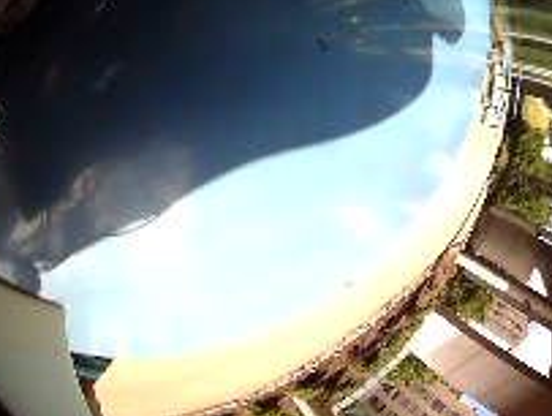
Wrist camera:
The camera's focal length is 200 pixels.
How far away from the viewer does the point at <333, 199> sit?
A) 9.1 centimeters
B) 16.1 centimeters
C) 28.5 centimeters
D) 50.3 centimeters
B
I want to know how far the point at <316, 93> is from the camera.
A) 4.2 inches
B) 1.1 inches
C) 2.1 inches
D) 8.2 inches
A
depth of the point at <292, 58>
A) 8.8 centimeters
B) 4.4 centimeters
A
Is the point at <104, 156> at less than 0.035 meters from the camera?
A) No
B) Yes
A
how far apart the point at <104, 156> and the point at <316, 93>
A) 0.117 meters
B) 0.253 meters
A
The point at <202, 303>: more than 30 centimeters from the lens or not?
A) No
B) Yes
A
